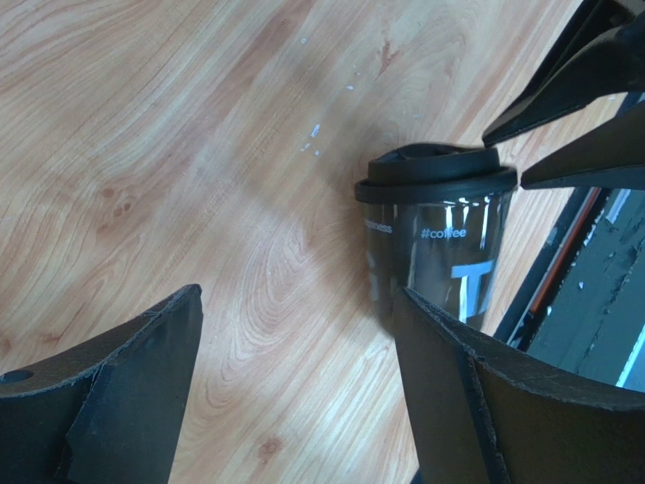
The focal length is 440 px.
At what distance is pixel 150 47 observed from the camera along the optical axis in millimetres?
226

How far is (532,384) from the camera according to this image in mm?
72

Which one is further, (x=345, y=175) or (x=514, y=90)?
(x=514, y=90)

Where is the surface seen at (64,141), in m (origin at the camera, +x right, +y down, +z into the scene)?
(-0.129, -0.050, 0.210)

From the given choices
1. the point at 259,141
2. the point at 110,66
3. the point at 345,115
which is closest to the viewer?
the point at 110,66

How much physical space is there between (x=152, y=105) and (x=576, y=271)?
362 millimetres

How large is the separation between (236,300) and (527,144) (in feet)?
0.860

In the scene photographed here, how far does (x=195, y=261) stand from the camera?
241 mm

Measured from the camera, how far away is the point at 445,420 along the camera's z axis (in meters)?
0.098

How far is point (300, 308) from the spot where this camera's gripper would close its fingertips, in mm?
125

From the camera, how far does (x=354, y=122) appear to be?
284 millimetres

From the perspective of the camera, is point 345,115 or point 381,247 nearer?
point 381,247

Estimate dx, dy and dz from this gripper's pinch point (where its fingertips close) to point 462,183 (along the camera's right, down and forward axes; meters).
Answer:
(0.077, -0.049, 0.068)

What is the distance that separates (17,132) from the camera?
200 mm

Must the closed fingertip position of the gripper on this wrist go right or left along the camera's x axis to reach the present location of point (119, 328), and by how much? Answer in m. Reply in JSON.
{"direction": "left", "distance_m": 0.040}

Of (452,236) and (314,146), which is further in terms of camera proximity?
(314,146)

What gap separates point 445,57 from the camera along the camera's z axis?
0.315m

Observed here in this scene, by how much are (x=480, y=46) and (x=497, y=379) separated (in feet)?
1.040

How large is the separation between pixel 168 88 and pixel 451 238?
16.9 centimetres

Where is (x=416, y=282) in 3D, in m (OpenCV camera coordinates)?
(0.050, 0.022, 0.239)

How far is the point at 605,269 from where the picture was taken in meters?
0.403

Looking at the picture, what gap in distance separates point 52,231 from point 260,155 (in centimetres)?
11.7

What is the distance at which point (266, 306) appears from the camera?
0.858 feet

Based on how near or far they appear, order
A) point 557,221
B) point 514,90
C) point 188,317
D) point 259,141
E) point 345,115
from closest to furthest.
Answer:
point 188,317
point 259,141
point 345,115
point 514,90
point 557,221

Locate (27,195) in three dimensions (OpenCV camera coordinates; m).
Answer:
(-0.143, -0.022, 0.203)

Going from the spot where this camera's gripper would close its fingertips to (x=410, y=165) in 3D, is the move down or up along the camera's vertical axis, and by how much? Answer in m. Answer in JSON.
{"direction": "up", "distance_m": 0.059}

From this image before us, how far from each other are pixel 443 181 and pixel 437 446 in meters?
0.145
